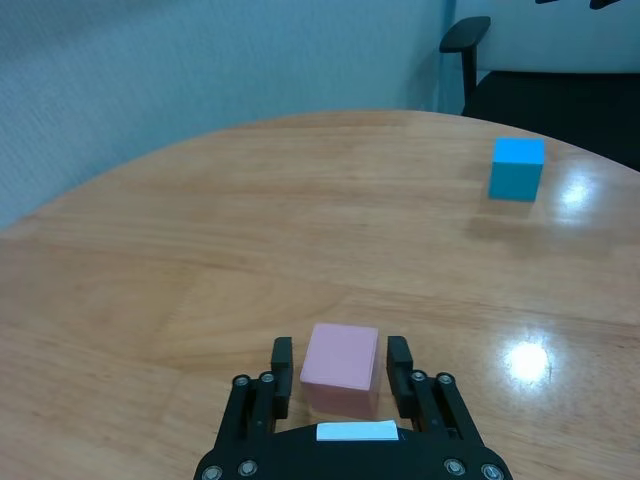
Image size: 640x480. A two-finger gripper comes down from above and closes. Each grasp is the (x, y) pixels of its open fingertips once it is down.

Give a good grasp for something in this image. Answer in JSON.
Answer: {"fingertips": [[294, 372], [404, 386]]}

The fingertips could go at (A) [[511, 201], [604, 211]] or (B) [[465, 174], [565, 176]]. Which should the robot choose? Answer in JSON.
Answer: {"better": "B", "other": "finger_hits_object"}

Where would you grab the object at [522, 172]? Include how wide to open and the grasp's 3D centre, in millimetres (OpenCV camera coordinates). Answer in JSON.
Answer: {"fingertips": [[473, 176], [555, 181]], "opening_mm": 52, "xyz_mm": [137, -45, 271]}

